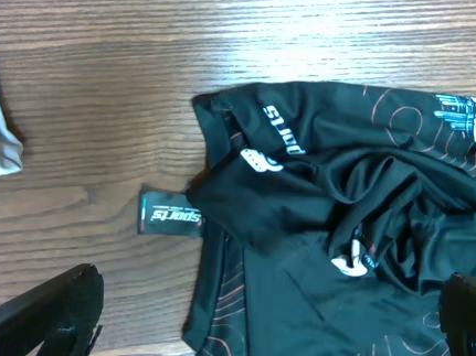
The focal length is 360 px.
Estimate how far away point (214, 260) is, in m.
0.25
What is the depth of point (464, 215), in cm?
26.9
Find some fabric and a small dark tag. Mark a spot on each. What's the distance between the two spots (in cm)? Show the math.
Fabric: at (467, 185), depth ≈ 26.0 cm
Small dark tag: at (168, 217), depth ≈ 24.5 cm
Gap across the image ≈ 21.4 cm
Depth gap = 26.0 - 24.5 = 1.5 cm
Total distance = √(gap across the image² + depth gap²) = √(21.4² + 1.5²) = 21.5 cm
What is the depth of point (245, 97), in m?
0.23
